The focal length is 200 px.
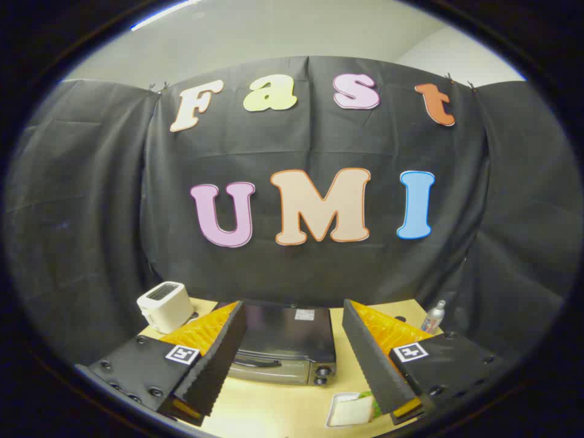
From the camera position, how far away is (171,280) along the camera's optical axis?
0.880 m

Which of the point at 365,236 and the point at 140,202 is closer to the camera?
the point at 365,236

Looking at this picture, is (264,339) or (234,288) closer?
(264,339)

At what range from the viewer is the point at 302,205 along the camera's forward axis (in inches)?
28.20

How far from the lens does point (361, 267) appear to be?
740 millimetres

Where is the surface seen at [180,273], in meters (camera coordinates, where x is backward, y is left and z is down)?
(-0.864, 0.570, 0.309)

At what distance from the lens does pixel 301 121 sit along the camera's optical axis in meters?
0.673

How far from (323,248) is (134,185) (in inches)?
40.00

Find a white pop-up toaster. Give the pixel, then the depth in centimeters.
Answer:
[165,306], 53.8 centimeters

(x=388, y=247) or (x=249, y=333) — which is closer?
(x=249, y=333)

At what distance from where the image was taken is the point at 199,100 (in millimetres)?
717

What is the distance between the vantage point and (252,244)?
780 millimetres

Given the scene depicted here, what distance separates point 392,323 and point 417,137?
811 millimetres

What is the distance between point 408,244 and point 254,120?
844 millimetres

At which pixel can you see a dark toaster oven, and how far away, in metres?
(283, 344), 0.356 metres

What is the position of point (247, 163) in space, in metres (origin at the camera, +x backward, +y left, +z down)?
(-0.729, 0.170, -0.244)

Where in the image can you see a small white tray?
(345,398)

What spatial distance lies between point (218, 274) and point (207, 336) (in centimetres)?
83.5

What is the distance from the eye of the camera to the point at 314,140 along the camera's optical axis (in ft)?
2.223

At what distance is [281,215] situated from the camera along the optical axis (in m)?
0.737

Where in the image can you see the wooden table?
(282, 407)

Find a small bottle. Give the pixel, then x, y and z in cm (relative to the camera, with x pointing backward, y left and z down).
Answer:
[433, 317], at (-42.3, -43.4, 34.2)
